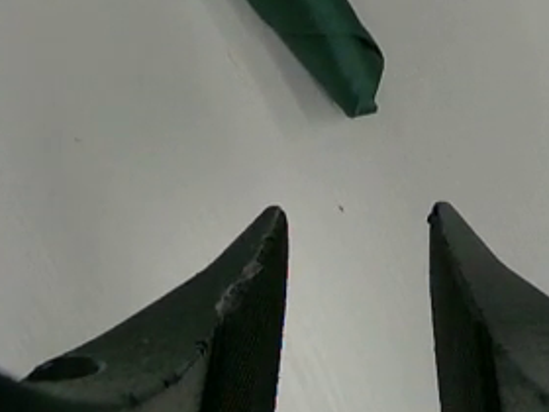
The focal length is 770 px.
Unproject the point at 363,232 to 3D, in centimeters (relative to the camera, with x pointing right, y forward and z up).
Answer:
(4.8, 41.1, -1.4)

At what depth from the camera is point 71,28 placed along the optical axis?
362 millimetres

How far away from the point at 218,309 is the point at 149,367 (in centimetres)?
2.1

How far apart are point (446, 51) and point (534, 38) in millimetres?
68

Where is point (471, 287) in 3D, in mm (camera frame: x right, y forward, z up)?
(25, 97, -10)

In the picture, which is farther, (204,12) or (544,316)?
(204,12)

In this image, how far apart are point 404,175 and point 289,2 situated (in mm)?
117

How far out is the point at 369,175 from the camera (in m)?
0.41

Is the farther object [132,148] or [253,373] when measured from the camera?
[132,148]

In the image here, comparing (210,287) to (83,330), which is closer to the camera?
(210,287)

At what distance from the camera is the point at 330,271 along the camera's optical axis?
40.4 centimetres

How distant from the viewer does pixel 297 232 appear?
0.40 metres

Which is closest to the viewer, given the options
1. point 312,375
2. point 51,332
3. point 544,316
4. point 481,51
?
point 544,316

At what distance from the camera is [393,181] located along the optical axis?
16.49 inches

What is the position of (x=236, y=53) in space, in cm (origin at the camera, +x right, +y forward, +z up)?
(-1.9, 39.0, 7.8)

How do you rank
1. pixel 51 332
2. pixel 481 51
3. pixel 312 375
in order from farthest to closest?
pixel 481 51 > pixel 312 375 > pixel 51 332

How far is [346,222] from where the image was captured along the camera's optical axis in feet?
1.34

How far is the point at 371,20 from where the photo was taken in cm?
41.9

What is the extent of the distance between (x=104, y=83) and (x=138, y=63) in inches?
0.72

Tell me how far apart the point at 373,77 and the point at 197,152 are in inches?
3.76

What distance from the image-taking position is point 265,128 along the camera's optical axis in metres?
0.39

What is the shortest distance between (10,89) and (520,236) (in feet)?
0.94

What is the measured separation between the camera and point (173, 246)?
1.233 feet
